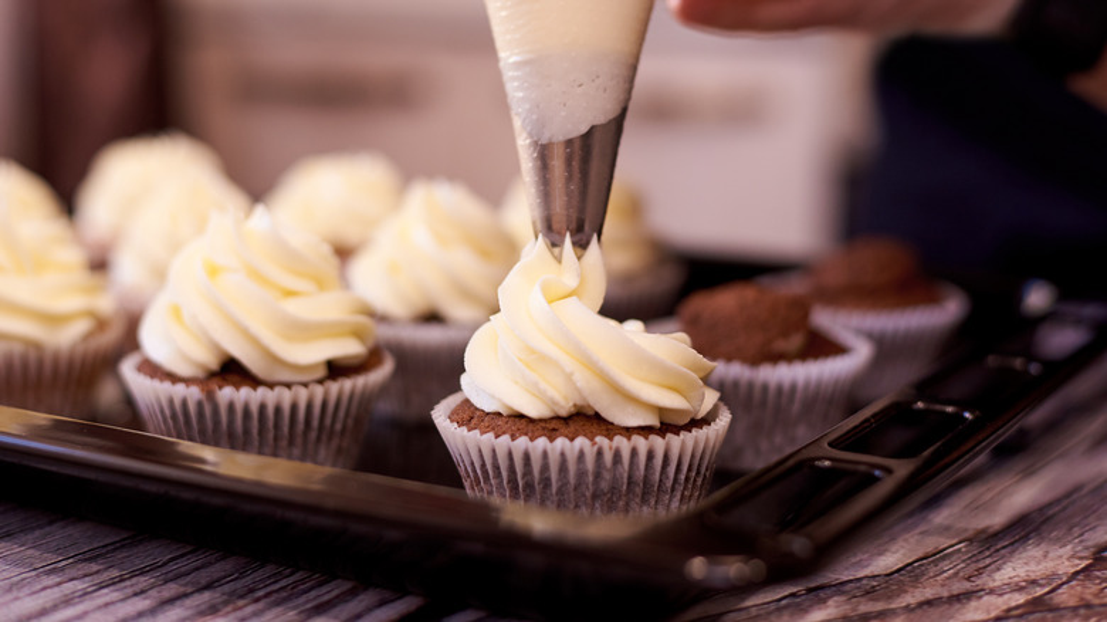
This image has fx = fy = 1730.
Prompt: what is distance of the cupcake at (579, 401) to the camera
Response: The cupcake at (579, 401) appears at a camera distance of 0.402m.

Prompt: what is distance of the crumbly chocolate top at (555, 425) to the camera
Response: The crumbly chocolate top at (555, 425) appears at a camera distance of 0.400m.

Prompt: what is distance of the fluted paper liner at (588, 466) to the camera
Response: The fluted paper liner at (588, 466) appears at a camera distance of 0.396m.

